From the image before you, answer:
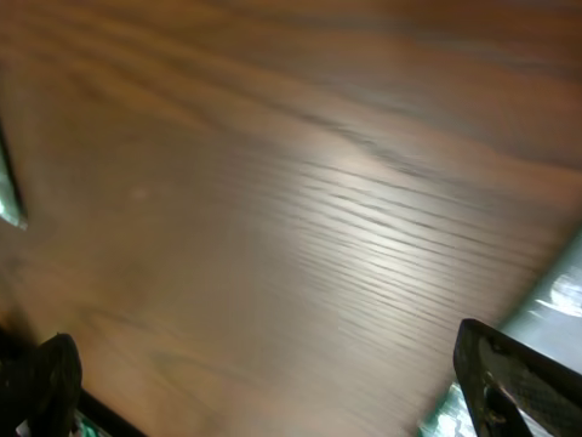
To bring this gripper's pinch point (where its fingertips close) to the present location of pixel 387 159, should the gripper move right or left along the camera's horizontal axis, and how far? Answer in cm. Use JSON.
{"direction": "right", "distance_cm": 4.5}

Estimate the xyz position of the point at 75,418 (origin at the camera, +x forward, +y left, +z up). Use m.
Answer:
(0.446, 0.256, -0.238)

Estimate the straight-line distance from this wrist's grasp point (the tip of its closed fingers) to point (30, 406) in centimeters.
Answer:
4.8

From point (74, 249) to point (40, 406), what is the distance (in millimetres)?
263

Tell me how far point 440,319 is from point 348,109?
3.93 inches

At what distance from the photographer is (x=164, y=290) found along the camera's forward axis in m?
0.271

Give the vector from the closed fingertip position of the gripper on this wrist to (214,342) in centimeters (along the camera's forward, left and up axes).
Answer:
(17.7, 4.6, -5.3)

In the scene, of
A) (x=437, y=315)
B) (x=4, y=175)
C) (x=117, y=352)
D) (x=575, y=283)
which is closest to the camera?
(x=575, y=283)

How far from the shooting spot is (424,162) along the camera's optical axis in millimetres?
150

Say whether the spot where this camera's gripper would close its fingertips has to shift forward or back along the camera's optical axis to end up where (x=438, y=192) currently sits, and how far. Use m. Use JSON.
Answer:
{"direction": "forward", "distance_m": 0.059}

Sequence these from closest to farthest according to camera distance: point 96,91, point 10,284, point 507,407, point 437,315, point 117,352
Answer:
1. point 507,407
2. point 437,315
3. point 96,91
4. point 117,352
5. point 10,284

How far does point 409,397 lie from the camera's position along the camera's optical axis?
20.9 cm

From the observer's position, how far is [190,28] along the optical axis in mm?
167

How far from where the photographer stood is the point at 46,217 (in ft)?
0.999

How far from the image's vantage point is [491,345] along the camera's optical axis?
3.38 inches

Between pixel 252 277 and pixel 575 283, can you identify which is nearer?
pixel 575 283

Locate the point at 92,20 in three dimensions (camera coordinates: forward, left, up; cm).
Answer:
(18.9, 10.0, 10.0)

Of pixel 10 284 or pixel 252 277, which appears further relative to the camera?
pixel 10 284

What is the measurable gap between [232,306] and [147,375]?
0.556 ft

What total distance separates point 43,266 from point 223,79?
0.291m

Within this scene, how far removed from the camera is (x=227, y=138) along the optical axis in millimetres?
186

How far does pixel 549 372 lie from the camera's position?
0.073 m

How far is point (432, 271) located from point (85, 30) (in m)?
0.206

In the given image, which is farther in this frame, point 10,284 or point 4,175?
point 10,284

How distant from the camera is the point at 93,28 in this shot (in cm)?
19.1

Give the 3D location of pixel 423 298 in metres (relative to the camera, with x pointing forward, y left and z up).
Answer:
(0.178, -0.058, -0.035)

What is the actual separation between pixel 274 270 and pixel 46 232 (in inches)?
8.87
